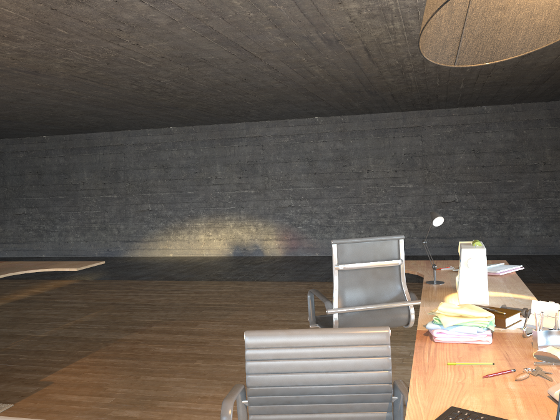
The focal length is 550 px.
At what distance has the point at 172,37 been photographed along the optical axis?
14.0 ft

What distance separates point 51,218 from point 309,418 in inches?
444

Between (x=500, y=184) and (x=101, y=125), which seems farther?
(x=101, y=125)

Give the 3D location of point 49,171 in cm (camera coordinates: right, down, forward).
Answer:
(-496, -83, 1195)

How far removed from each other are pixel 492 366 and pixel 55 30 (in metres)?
3.66

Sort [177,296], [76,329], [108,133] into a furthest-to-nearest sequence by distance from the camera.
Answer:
[108,133], [177,296], [76,329]

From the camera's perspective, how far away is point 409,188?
9867 millimetres

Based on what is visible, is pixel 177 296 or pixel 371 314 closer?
pixel 371 314

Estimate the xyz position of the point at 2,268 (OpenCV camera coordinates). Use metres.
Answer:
(-2.23, 0.47, 4.56)

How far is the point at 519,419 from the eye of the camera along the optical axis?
1.41 m

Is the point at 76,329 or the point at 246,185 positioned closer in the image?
the point at 76,329

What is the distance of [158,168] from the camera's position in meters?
11.2

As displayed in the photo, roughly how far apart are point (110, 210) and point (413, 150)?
20.6ft

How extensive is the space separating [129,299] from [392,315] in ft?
14.4

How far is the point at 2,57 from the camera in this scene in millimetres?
4742

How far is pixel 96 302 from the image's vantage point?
6.72m

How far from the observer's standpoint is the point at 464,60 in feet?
4.10

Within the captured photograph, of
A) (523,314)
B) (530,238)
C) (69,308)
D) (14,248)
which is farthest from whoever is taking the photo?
(14,248)

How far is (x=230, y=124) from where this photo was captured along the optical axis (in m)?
10.7

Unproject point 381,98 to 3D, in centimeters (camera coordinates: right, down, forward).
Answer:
(150, -165, 801)

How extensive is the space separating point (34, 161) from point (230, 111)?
552cm

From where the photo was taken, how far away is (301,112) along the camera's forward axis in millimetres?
9399

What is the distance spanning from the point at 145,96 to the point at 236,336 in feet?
11.8
